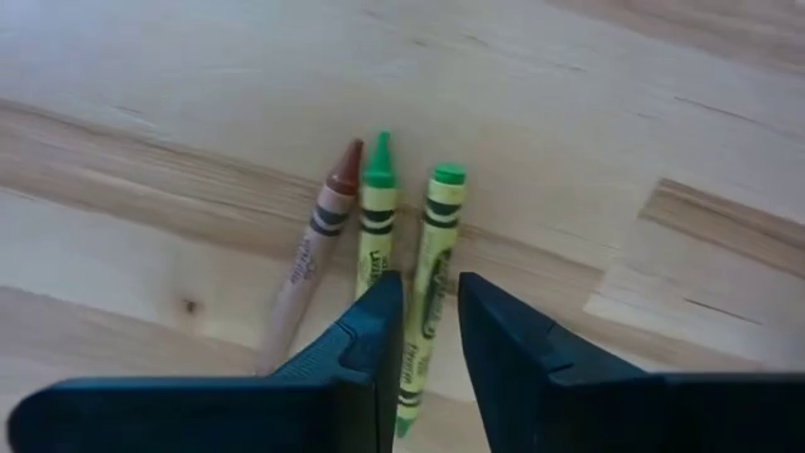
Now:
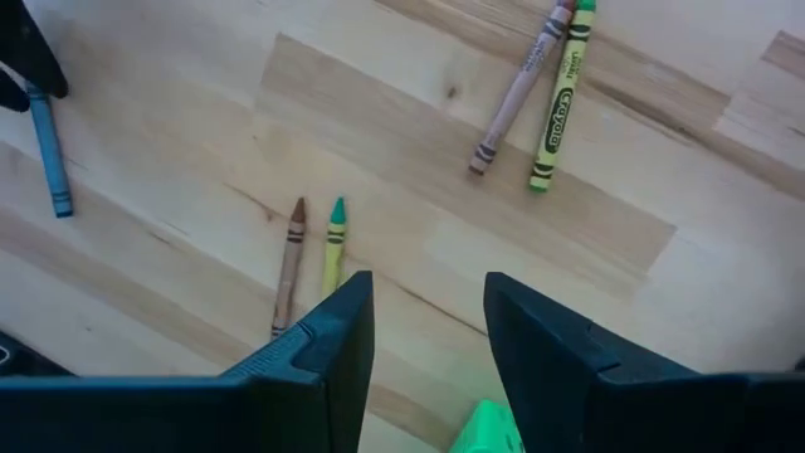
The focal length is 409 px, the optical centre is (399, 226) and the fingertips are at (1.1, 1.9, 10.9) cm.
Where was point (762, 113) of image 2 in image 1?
[647, 285]
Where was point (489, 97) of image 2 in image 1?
[250, 308]
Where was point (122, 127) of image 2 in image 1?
out of view
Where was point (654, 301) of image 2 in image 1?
out of view
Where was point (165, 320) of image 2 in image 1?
out of view
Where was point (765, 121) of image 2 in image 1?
[651, 294]
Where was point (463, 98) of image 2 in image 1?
[210, 312]
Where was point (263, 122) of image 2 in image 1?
out of view
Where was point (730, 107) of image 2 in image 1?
[604, 283]
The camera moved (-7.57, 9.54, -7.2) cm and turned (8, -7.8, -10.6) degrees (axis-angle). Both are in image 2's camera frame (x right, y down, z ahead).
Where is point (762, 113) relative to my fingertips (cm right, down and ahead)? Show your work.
In image 1: (647, 285)
Lens distortion: small
With the camera's turn undone = (647, 285) rotated by (-8, 7.8, 10.6) degrees = (719, 411)
Parallax in y = 411 - 113 = 298 px
Pixels from centre = 411 - 226 = 185 px
Depth = (focal length * move down - pixels from centre * move ahead) / parallax = (409 * 9.54 - 185 * (-7.2)) / 298 = (3901.86 - (-1332)) / 298 = 5233.86 / 298 = 17.6 cm
Right of the camera ≈ 15.9 cm
Down from the camera ≈ -4.9 cm
From the fingertips = (right, down, depth) - fingertips = (15.9, -4.9, 17.6) - (1.1, 1.9, 10.9) = (14.8, -6.8, 6.7) cm
Would closing now pinch that exact spot? no
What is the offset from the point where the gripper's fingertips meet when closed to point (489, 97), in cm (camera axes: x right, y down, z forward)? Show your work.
In image 1: (250, 308)
Lens distortion: small
With the camera's turn undone = (250, 308) rotated by (-8, 7.8, 10.6) degrees = (289, 340)
Parallax in y = 340 - 97 = 243 px
Pixels from centre = 340 - 226 = 114 px
Depth = (focal length * move down - pixels from centre * move ahead) / parallax = (409 * 9.54 - 114 * (-7.2)) / 243 = (3901.86 - (-820.8)) / 243 = 4722.66 / 243 = 19.4 cm
Right of the camera = (x - centre x) * depth / focal length = (489 - 399) * 19.4 / 409 = 4.3 cm
Down from the camera = (y - centre y) * depth / focal length = (97 - 226) * 19.4 / 409 = -6.1 cm
From the fingertips = (right, down, depth) - fingertips = (4.3, -6.1, 19.4) - (1.1, 1.9, 10.9) = (3.2, -8.0, 8.5) cm
Would closing now pinch that exact spot? no
